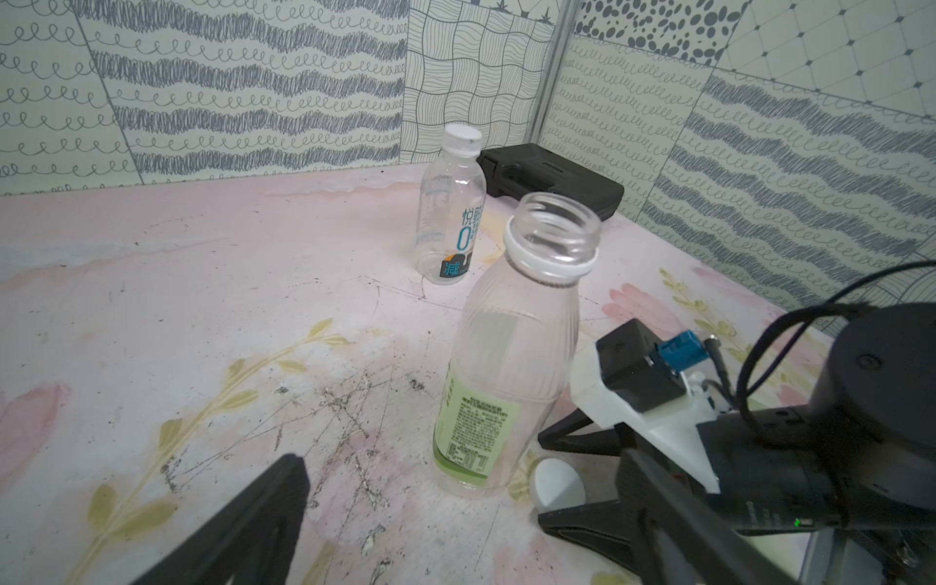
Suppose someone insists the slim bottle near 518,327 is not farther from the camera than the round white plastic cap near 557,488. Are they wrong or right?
right
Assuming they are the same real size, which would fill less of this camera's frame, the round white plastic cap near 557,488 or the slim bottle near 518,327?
the round white plastic cap
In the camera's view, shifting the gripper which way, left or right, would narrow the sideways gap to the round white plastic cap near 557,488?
right
